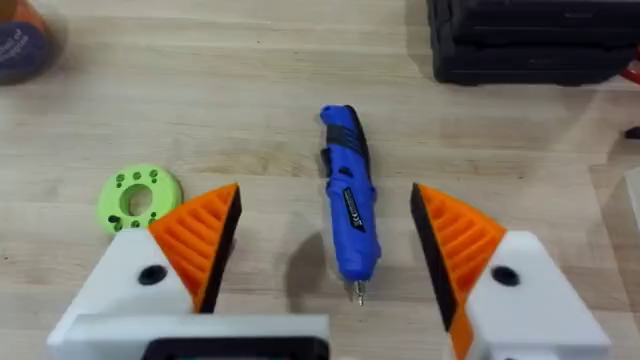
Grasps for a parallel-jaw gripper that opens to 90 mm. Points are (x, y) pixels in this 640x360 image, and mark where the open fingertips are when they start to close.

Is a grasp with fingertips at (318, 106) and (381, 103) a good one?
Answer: No

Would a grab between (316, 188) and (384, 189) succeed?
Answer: Yes

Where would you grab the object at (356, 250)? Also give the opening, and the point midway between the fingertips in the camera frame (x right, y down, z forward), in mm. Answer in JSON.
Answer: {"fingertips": [[317, 194], [382, 186]], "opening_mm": 77, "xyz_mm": [30, 19, 422]}

